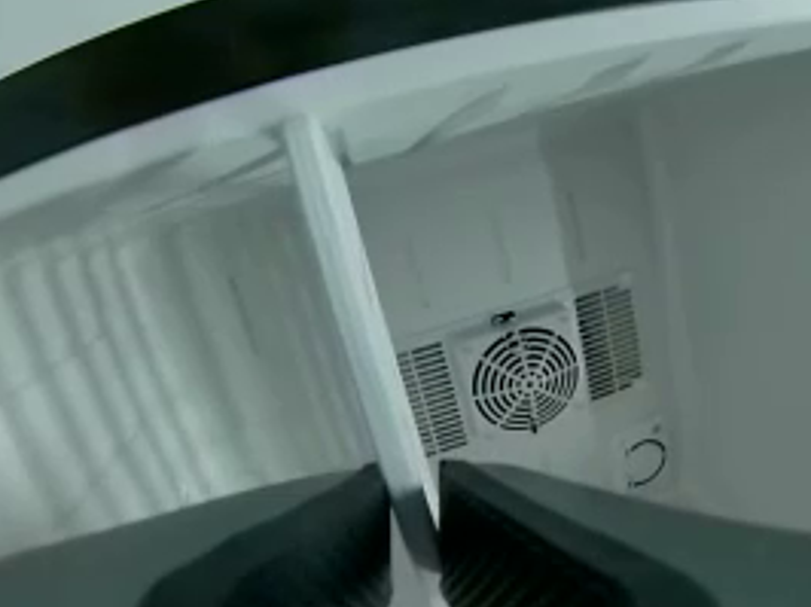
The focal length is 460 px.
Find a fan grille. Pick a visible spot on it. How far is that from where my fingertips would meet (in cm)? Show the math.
Where the fingertips would meet: at (439, 452), depth ≈ 11.0 cm
Fan grille: at (519, 370), depth ≈ 32.8 cm
Forward = object depth − fingertip depth = 32.8 − 11.0 = 21.8 cm
Right of the fingertips ≈ 7.5 cm
Down from the fingertips ≈ 4.3 cm
Straight-line distance = √(forward² + right² + down²) = √(21.8² + 7.5² + 4.3²) = 23.5 cm
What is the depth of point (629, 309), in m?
0.336
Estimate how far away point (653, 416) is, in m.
0.351
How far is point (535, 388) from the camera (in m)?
0.332
